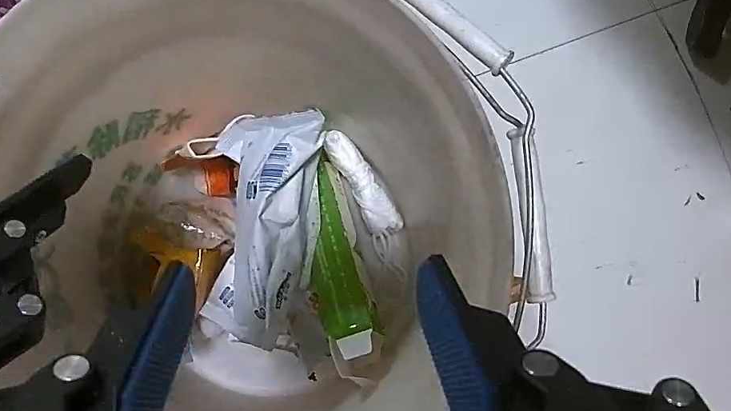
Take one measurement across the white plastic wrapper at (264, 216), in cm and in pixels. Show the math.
Actual span ≈ 13.1 cm
Opposite edges: (257, 346), (270, 116)
Span in pixels = √((270 - 257)² + (346 - 116)²) = 230 px
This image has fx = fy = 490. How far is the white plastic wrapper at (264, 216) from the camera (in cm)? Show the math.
Depth = focal length × actual span / span in pixels = 490 × 13.1 / 230 = 27.9 cm
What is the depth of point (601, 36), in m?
0.736
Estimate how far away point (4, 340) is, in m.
0.103
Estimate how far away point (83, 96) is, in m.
0.252
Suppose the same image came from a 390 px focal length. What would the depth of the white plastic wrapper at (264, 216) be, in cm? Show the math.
Depth = focal length × actual span / span in pixels = 390 × 13.1 / 230 = 22.2 cm
